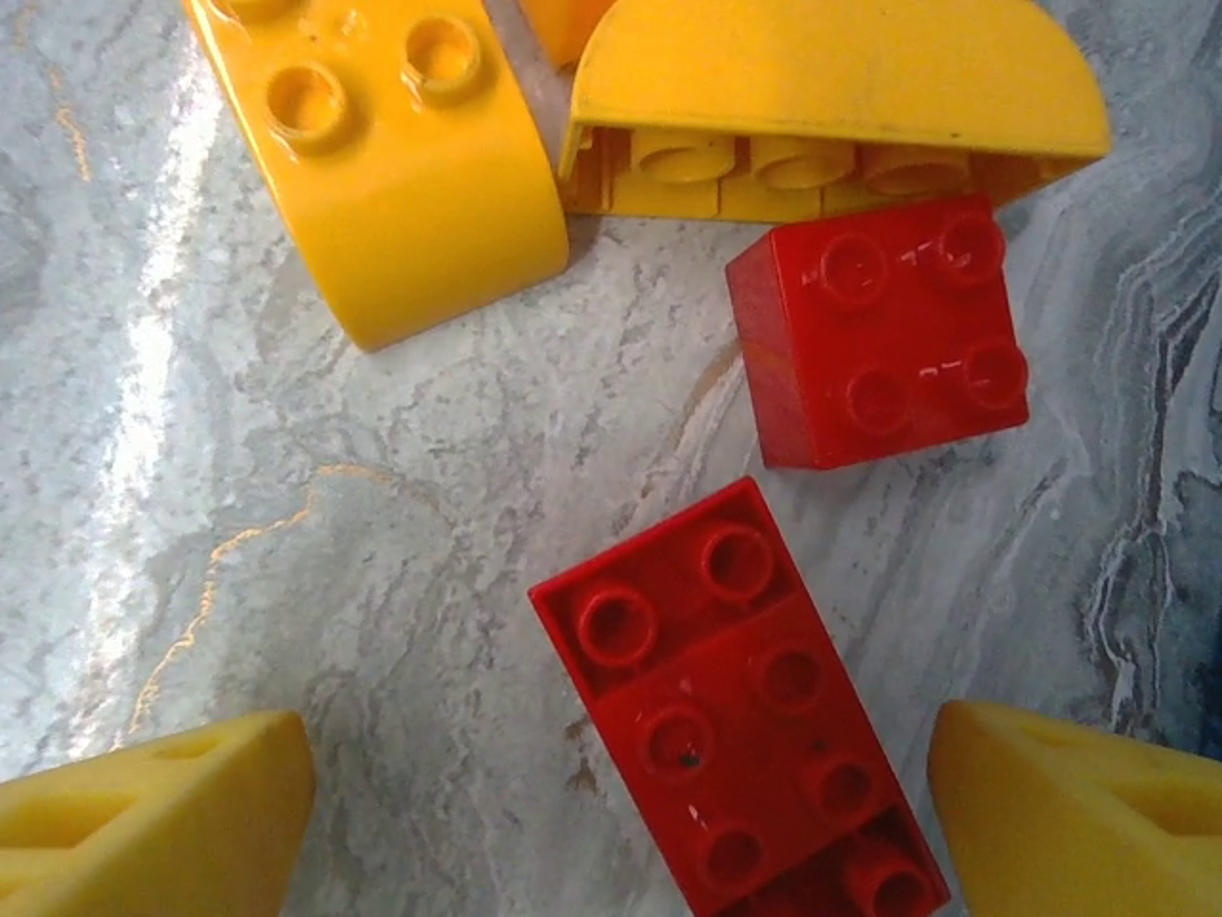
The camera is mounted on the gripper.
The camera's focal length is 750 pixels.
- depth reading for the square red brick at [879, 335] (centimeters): 9.6
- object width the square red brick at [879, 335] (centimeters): 3.6
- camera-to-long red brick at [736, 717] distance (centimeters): 9.3
